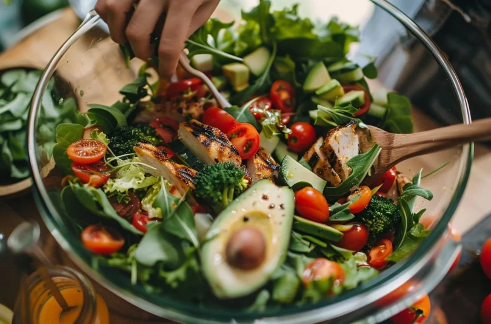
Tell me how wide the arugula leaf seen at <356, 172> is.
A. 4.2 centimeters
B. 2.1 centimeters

B

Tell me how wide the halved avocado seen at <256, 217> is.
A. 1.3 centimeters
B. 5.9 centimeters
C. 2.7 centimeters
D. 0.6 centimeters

B

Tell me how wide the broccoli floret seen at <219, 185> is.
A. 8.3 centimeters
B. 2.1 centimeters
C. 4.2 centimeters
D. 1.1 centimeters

C

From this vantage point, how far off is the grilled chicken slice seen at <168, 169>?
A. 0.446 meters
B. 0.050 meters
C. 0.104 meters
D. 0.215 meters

A

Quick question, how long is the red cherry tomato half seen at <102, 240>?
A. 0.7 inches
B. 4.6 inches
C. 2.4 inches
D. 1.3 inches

D

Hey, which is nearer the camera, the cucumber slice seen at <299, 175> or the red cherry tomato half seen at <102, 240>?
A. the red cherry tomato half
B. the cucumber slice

A

